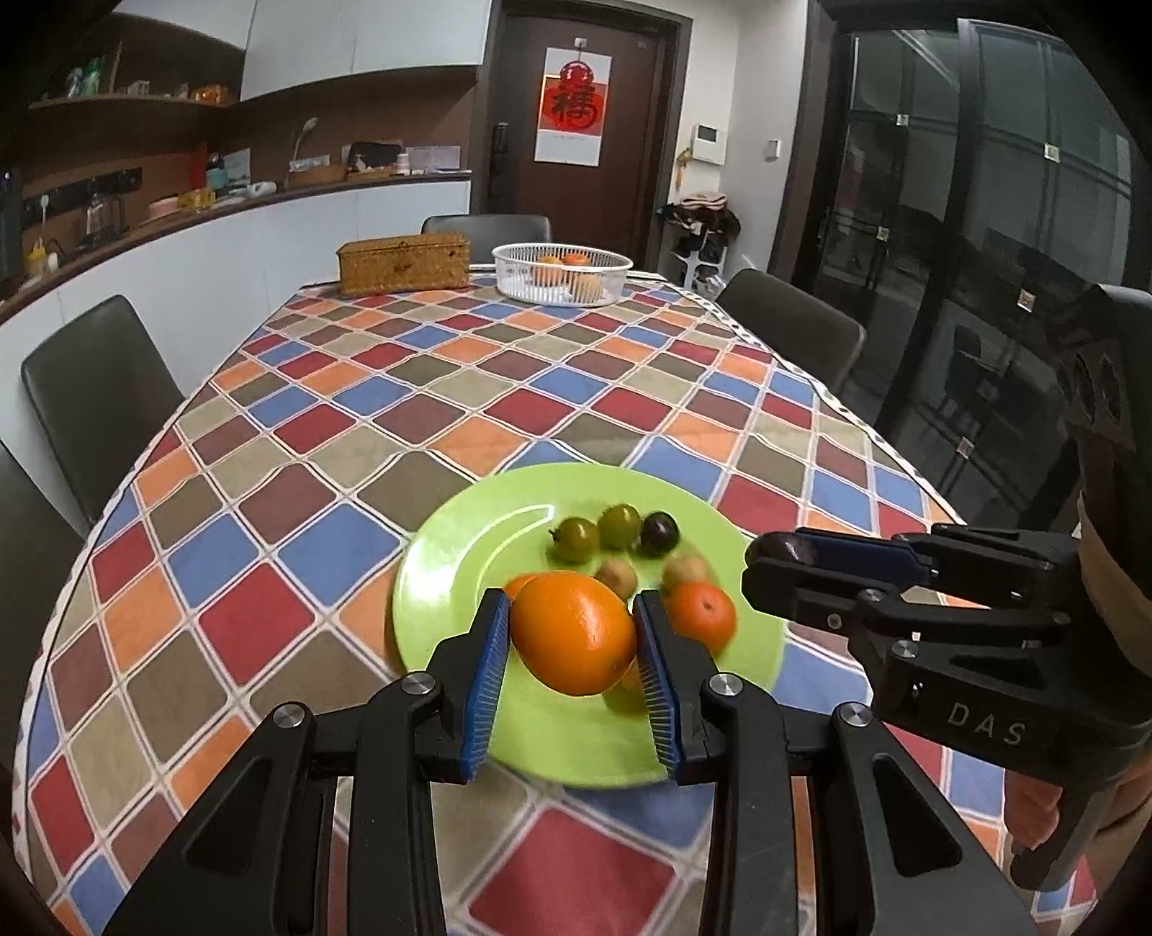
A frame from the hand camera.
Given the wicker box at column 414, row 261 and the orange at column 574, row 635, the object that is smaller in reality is the orange.
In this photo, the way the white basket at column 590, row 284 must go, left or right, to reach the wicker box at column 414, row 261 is left.
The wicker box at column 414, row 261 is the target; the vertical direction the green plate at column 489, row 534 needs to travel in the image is up.
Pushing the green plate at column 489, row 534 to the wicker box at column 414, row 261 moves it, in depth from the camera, farther
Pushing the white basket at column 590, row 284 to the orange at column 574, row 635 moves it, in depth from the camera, closer
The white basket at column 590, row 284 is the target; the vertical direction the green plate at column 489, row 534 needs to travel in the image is up.
